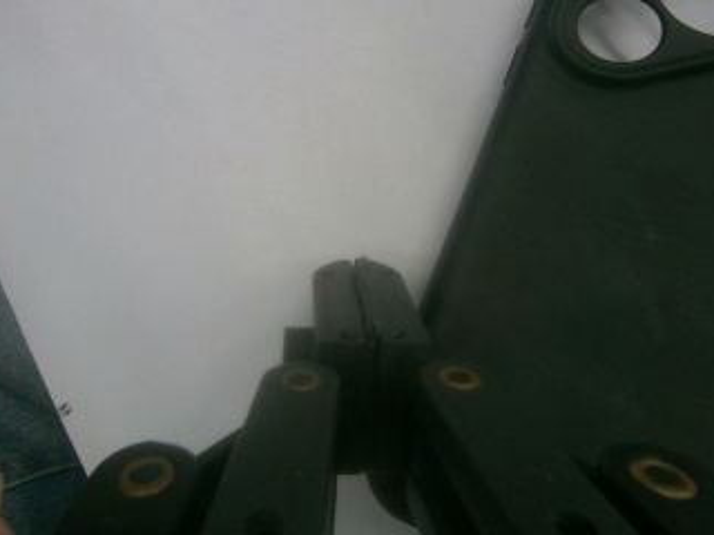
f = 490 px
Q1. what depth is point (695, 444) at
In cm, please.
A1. 8.5

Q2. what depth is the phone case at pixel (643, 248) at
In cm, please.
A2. 10.7

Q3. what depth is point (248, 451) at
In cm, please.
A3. 5.5

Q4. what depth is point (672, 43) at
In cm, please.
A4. 11.2

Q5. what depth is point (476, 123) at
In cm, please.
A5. 12.1

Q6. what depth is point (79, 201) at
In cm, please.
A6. 12.2

